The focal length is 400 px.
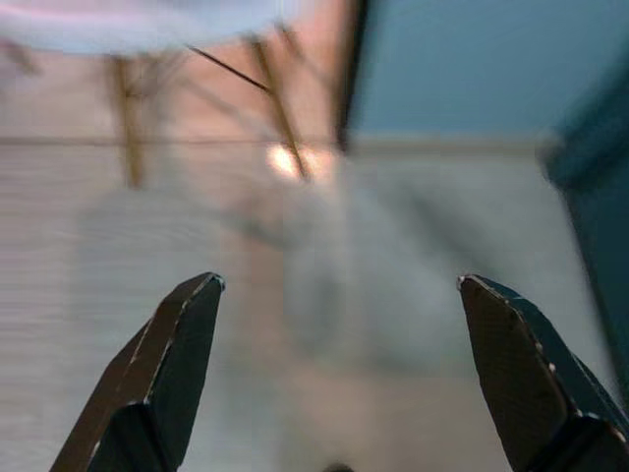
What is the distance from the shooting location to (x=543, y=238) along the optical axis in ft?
2.781

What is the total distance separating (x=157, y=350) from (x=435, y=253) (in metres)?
0.799

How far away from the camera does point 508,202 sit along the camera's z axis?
2.843ft

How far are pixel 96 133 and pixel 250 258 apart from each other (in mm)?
457

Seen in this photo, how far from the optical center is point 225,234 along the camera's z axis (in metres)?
0.810

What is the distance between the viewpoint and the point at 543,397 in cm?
7.0

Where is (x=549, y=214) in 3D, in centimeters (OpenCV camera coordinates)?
(50.3, -4.4, 86.5)

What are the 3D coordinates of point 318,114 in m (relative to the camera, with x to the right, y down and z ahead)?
(0.002, -0.278, 0.924)

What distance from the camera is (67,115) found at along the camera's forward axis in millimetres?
891

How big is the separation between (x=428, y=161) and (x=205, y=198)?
49.2 centimetres

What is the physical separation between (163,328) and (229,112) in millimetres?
911

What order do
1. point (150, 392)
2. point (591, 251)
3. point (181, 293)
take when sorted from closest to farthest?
point (150, 392), point (181, 293), point (591, 251)

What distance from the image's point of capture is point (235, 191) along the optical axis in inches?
33.10

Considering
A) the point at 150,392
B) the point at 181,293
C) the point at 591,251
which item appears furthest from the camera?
the point at 591,251

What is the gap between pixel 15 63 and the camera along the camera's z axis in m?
0.925

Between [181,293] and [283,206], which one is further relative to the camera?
[283,206]

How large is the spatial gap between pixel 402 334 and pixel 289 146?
0.458 meters

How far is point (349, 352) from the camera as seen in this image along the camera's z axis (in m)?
0.788

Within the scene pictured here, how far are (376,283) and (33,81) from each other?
2.939 feet

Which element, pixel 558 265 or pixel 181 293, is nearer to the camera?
pixel 181 293

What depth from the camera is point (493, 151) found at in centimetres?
91.3

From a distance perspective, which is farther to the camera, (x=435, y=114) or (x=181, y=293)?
(x=435, y=114)

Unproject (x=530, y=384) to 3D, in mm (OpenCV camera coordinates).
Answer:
(40, 28, 74)
